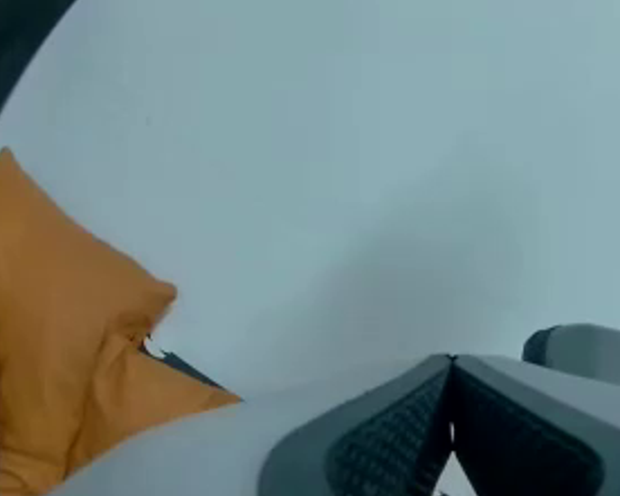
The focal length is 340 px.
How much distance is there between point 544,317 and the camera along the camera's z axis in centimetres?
57.1

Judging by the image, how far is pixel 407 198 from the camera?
1.947 ft

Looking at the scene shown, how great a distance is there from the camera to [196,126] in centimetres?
63.3

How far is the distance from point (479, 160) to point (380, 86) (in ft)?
0.79

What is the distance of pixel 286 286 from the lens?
632 mm

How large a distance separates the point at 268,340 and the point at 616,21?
1085 millimetres

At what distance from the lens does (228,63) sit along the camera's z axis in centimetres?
61.8

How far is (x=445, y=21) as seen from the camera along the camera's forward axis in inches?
21.78

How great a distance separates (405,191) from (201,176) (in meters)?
0.37

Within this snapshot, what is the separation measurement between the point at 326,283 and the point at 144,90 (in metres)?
0.50

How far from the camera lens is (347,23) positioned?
1.912 feet

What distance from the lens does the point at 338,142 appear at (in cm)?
60.3

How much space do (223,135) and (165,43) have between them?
0.24 metres

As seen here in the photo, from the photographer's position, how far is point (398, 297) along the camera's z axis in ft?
1.99

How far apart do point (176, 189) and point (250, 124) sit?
0.581ft

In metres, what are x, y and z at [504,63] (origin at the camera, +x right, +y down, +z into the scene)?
(0.372, -0.379, 0.543)

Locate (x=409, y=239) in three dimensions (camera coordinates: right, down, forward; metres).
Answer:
(0.176, -0.014, 0.598)

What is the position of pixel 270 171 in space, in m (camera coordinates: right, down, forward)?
(-0.073, -0.133, 0.622)
